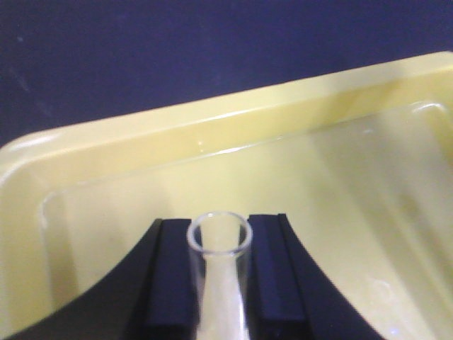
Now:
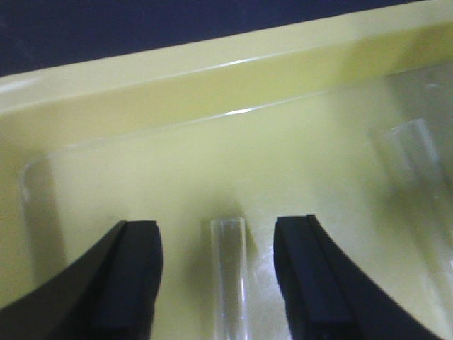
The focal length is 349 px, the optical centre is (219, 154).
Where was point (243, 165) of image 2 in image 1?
[217, 196]
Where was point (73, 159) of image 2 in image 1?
[82, 194]
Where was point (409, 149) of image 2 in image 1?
[350, 182]
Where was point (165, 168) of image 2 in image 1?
[155, 199]
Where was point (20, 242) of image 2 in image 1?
[39, 260]
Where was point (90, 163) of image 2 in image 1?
[95, 197]
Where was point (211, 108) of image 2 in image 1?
[191, 151]
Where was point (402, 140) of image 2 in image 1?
[344, 175]
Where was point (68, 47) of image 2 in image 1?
[78, 106]
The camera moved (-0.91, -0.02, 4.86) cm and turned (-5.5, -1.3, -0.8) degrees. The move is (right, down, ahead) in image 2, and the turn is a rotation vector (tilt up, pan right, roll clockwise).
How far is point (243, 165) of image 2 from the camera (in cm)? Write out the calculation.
Same point in image 1: (217, 196)
Lens distortion: small
Corrected for the turn = (217, 196) rotated by (5.5, 1.3, 0.8) degrees = (225, 162)
Parallax in x = 225 - 243 = -18 px
Pixels from centre = 225 - 219 = 6 px
Depth = (focal length · move right - pixels from centre · move ahead) / parallax = (349 · (-0.91) - 6 · 4.86) / (-18) = (-317.59 - 29.16) / (-18) = -346.75 / (-18) = 19.3 cm
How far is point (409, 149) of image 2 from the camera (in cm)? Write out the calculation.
Same point in image 1: (350, 182)
Lens distortion: small
Corrected for the turn = (350, 182) rotated by (5.5, 1.3, 0.8) degrees = (358, 150)
Parallax in x = 358 - 409 = -51 px
Pixels from centre = 358 - 219 = 139 px
Depth = (focal length · move right - pixels from centre · move ahead) / parallax = (349 · (-0.91) - 139 · 4.86) / (-51) = (-317.59 - 675.54) / (-51) = -993.13 / (-51) = 19.5 cm
